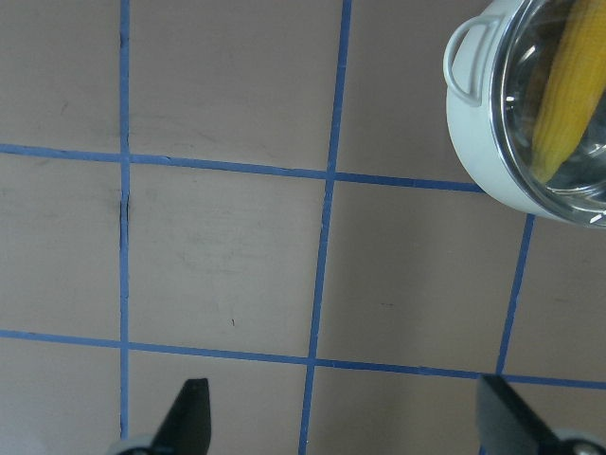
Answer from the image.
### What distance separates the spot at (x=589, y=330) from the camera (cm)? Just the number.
54.5

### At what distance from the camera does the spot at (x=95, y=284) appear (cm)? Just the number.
54.5

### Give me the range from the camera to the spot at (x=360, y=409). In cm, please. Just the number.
57.4

